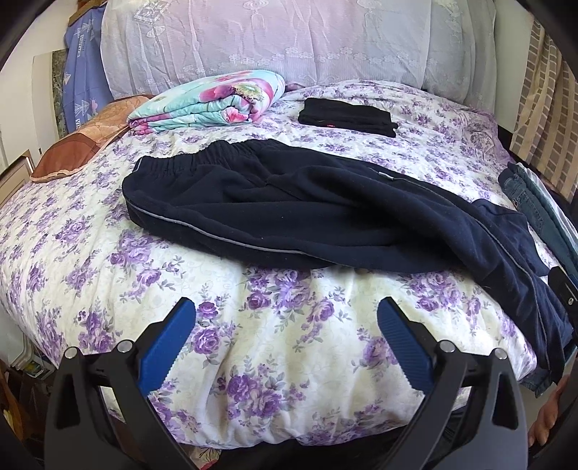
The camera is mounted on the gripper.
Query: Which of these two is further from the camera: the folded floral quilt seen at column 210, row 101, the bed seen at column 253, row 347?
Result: The folded floral quilt sits farther back.
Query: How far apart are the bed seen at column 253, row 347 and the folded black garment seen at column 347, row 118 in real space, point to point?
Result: Estimated: 626 millimeters.
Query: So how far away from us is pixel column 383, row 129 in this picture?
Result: I'd estimate 540 millimeters.
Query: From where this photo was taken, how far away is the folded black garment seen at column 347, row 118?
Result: Roughly 559 millimeters from the viewpoint.
